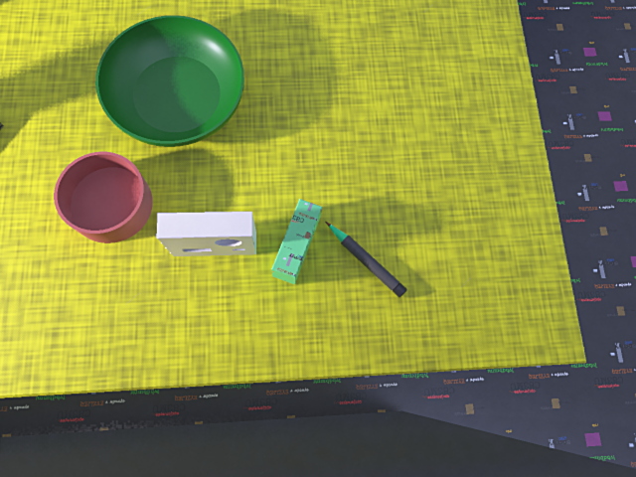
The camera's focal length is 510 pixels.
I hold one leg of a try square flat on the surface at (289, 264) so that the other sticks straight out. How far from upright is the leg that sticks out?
0°.

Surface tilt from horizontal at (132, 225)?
90°.

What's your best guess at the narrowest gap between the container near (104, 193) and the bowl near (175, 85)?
2 cm.

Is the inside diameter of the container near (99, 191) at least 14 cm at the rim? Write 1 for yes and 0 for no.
0

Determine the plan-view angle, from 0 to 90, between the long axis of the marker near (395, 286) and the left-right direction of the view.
44°.

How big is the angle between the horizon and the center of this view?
74°.

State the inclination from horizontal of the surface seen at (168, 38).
42°.

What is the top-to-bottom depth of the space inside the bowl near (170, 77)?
3 cm.

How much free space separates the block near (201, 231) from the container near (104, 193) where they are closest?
3 cm.

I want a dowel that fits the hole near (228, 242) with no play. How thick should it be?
2 cm.

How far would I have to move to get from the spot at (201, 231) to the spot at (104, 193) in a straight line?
13 cm.

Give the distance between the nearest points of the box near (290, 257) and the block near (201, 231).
2 cm.

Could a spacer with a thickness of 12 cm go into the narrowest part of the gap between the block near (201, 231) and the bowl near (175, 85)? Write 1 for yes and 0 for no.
0

